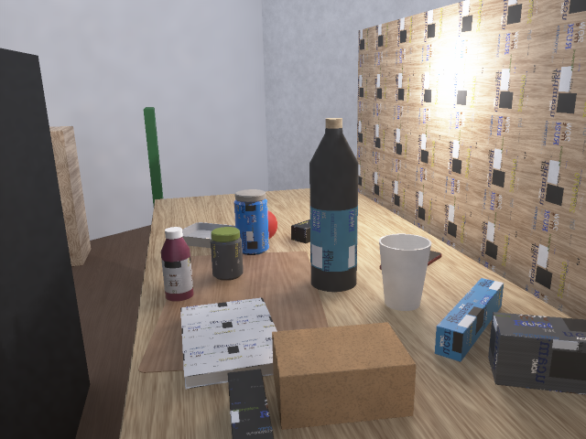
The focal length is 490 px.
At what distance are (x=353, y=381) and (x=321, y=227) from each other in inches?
14.49

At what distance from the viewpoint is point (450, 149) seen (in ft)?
3.830

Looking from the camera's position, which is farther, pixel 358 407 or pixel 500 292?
pixel 500 292

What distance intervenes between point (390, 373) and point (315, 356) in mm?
87

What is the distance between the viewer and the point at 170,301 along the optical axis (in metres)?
0.873

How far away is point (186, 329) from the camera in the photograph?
2.408 feet

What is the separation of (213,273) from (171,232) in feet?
0.504

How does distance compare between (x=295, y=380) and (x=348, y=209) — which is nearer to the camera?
(x=295, y=380)

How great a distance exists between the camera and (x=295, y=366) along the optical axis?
0.547 metres

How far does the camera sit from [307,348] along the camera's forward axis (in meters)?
0.582

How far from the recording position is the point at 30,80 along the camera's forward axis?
1.362 m

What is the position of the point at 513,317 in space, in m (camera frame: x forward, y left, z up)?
(0.641, -0.290, -0.130)

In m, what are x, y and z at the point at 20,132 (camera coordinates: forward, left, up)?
(1.235, 0.692, 0.222)

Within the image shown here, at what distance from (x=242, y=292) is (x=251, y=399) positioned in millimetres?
379

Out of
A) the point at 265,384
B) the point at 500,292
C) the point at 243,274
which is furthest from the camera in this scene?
the point at 243,274

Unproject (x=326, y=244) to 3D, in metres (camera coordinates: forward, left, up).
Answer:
(0.874, -0.060, -0.045)

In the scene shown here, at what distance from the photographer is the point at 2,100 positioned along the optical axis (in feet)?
3.686

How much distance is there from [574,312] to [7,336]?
1.109 m

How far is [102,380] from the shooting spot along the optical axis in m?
1.802

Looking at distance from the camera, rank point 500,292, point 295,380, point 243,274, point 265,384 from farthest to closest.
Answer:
point 243,274, point 500,292, point 265,384, point 295,380

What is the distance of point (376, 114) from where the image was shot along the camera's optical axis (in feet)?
5.166

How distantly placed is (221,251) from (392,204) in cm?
74.1
